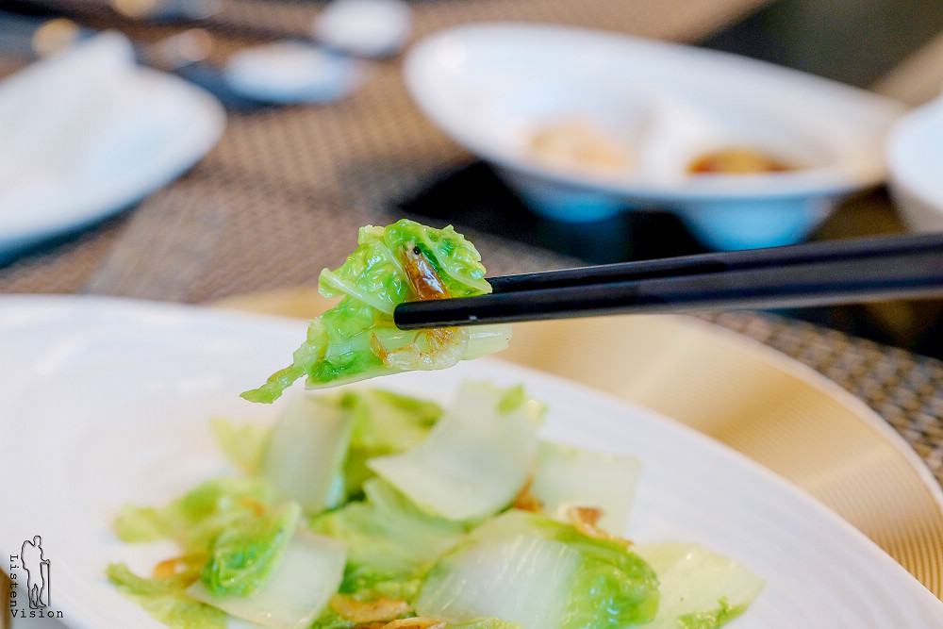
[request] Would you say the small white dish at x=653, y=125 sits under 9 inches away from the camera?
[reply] no
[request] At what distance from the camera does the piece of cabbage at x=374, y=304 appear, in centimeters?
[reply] Around 23.9 centimeters.
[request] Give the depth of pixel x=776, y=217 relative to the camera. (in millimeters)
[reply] 380 millimeters, roughly.
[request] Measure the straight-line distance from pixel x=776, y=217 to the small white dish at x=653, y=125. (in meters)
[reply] Somewhere around 0.079 meters.
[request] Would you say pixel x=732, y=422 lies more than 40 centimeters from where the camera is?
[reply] no
